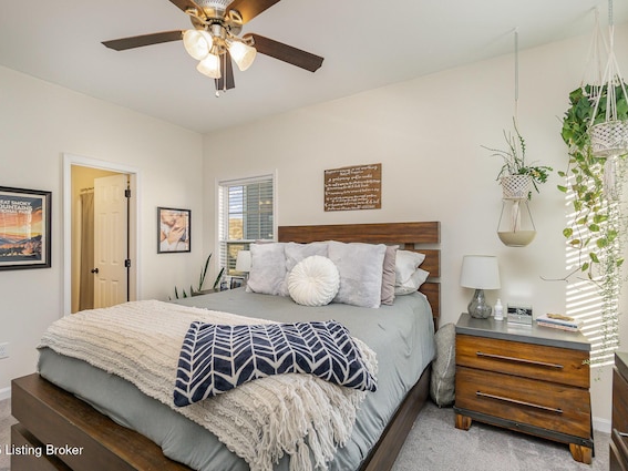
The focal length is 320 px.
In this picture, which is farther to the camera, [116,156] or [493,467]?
[116,156]

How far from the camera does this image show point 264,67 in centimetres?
274

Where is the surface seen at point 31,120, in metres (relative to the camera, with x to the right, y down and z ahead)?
(-2.57, -1.05, 2.90)

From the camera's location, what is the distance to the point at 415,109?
2.94m

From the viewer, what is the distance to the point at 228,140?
4.26 m

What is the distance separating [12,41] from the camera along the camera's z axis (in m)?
2.38

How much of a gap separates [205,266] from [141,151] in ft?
5.48

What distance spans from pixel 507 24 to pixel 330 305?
2.31 meters

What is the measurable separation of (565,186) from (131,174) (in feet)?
14.1

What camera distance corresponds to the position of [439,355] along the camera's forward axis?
256 cm

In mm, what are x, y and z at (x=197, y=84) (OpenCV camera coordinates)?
(-1127, -1460, 3078)

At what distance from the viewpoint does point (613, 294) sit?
2094mm

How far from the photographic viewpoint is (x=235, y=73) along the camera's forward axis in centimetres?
287

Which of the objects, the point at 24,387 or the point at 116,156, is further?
the point at 116,156

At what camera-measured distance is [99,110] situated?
11.1ft

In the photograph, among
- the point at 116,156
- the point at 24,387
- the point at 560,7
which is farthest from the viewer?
the point at 116,156

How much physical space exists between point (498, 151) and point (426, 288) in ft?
4.18

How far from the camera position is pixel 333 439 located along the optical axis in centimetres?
107

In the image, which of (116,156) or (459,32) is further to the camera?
(116,156)

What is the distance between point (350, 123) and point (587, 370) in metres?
2.71

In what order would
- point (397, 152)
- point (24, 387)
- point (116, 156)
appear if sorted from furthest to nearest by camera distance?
1. point (116, 156)
2. point (397, 152)
3. point (24, 387)

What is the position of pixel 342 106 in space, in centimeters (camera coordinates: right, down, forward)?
(30, -135, 333)

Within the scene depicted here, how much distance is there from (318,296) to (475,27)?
2184mm
